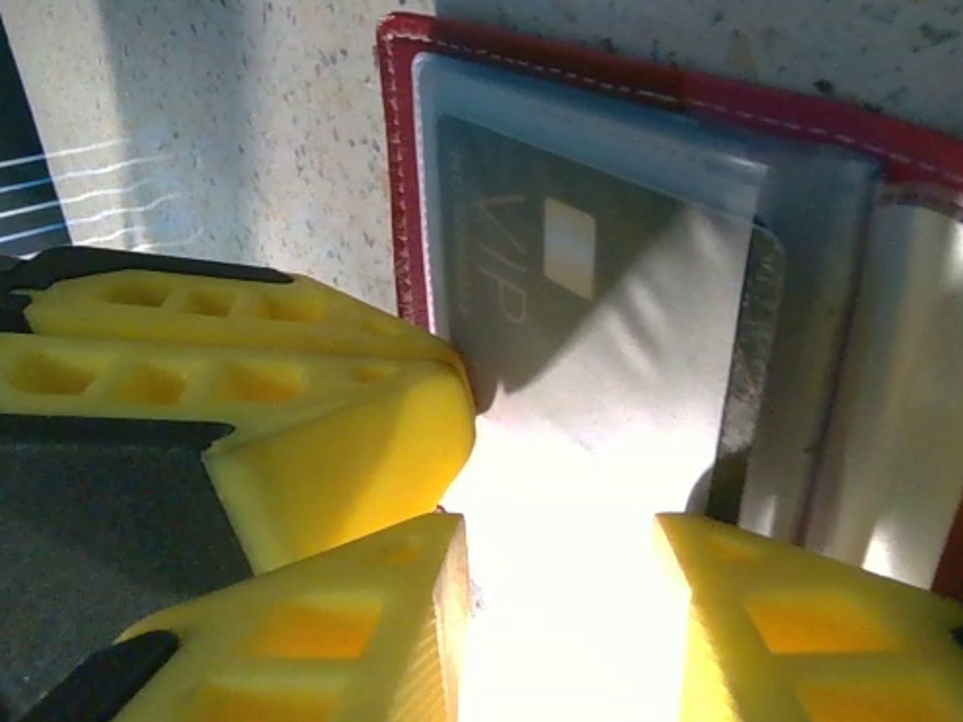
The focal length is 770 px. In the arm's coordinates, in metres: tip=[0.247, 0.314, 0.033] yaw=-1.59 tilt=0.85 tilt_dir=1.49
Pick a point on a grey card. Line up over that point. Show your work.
Grey card: at (583, 319)
Going straight down, the gripper lands at: (628, 505)
Error right in the image ≈ -0.006 m
Error up in the image ≈ 0.026 m
Image right, in the arm's axes = (cos(yaw), sin(yaw)) = (cos(-1.59), sin(-1.59)) = (-0.019, -1.000)
Image up, in the arm's axes = (-sin(yaw), cos(yaw)) = (1.000, -0.019)
Move = error right × image right + error up × image up = -0.006 × (-0.019, -1.000) + 0.026 × (1.000, -0.019) = (0.026, 0.006) m
Goal = tip + move = (0.247, 0.314) + (0.026, 0.006) = (0.273, 0.320) m
Distance to move = √(0.026² + 0.006²) = 0.027 m
Lined up to begin with (within 0.02 m)? 0.027 ≥ 0.02, so no
